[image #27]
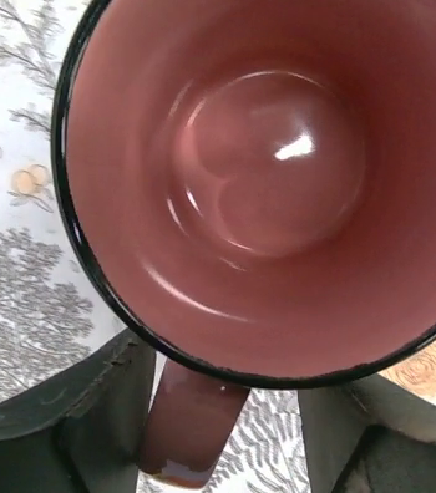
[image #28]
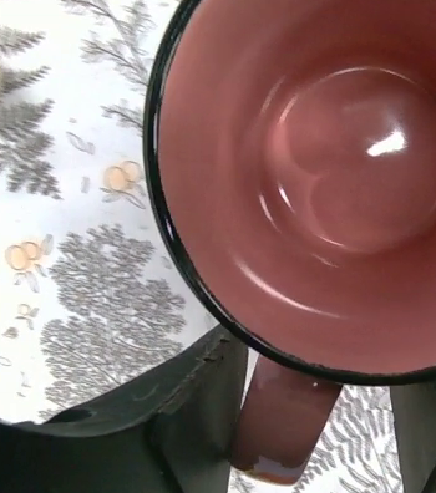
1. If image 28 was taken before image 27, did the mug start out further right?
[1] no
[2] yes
[2] yes
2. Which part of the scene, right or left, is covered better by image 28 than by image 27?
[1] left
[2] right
[1] left
